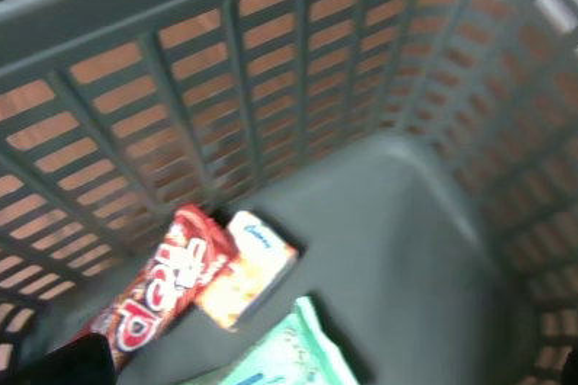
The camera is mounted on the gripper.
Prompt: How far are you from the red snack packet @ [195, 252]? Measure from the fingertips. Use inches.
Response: 10.0 inches in a straight line.

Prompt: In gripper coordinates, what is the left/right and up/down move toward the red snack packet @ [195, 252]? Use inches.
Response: Move 3.9 inches to the left and 4.3 inches down.

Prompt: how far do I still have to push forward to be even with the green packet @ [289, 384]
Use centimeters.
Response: 15.5 centimeters along the approach axis.

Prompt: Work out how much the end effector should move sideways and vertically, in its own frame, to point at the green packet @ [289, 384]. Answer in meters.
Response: The sideways and vertical offset from the gripper's axis to the green packet @ [289, 384] is 0.031 meters to the left and 0.178 meters down.

